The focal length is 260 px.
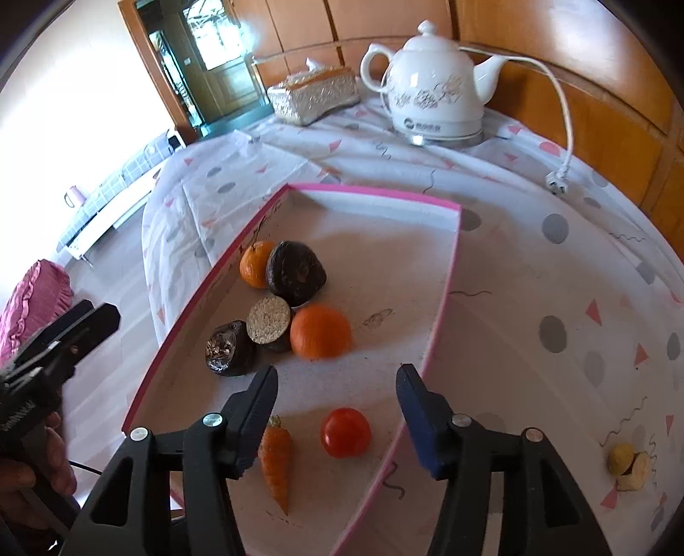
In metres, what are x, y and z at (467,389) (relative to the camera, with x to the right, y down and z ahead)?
(0.087, 0.060, 0.151)

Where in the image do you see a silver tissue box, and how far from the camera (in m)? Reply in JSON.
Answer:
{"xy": [316, 94], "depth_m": 0.421}

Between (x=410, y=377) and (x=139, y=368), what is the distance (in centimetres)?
121.4

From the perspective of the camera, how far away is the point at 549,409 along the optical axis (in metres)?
0.126

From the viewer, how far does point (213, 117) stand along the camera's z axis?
119.09 inches

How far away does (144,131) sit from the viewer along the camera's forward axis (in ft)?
5.126

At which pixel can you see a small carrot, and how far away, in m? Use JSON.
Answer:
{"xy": [276, 460], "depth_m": 0.134}

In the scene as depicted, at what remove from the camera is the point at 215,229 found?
0.307 meters

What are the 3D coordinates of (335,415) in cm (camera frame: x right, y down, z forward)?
(0.0, 6.6, 14.0)

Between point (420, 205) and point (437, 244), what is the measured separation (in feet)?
0.127

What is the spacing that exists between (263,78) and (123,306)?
1435 mm

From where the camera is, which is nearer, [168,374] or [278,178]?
[168,374]

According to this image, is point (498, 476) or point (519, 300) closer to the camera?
point (498, 476)

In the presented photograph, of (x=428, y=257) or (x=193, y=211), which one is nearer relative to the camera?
(x=428, y=257)

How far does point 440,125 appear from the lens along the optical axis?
287 millimetres

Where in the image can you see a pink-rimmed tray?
[445,274]

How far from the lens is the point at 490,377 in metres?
0.151

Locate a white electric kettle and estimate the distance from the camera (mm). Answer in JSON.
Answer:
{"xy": [432, 86], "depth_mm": 242}

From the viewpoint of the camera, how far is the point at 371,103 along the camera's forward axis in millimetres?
455

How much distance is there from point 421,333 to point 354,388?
0.197ft

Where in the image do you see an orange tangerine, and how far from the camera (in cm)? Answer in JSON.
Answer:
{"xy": [321, 332], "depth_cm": 15.9}

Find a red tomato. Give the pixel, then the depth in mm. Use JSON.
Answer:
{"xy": [345, 432], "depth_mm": 131}

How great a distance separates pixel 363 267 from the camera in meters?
0.219
